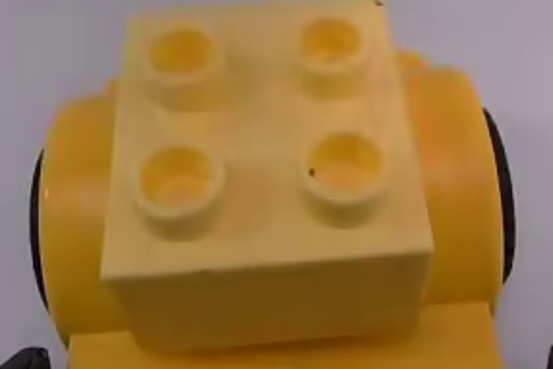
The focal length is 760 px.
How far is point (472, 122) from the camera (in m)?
0.094
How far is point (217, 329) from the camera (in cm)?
8.3
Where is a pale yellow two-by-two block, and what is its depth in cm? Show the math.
Position in the image: (265, 145)
Edges: (243, 7), (274, 341)
Apparent span = sqrt((274 - 243)**2 + (341 - 7)**2) = 335 px
True span ~ 4.0 cm
Distance from the camera = focal length * true span / apparent span = 760 * 4.0 / 335 = 9.1 cm
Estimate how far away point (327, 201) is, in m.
0.076
